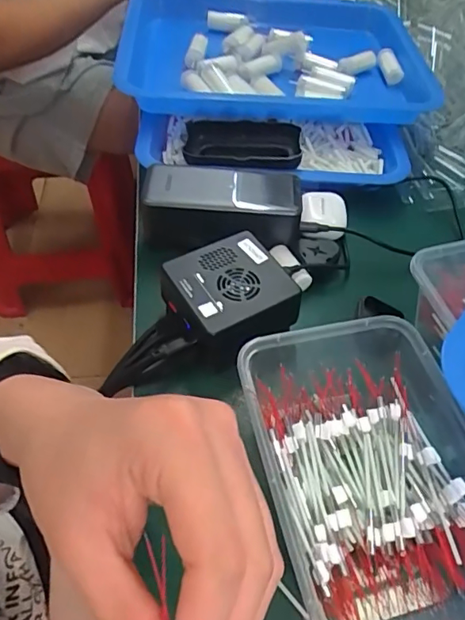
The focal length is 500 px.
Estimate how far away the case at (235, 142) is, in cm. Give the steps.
Opposite edges: (182, 148), (301, 149)
Real span ≈ 11.2 cm
Span in pixels = √((301 − 182)² + (149 − 148)²) = 119 px
Distance = focal length × real span / span in pixels = 500 × 11.2 / 119 = 47.1 cm
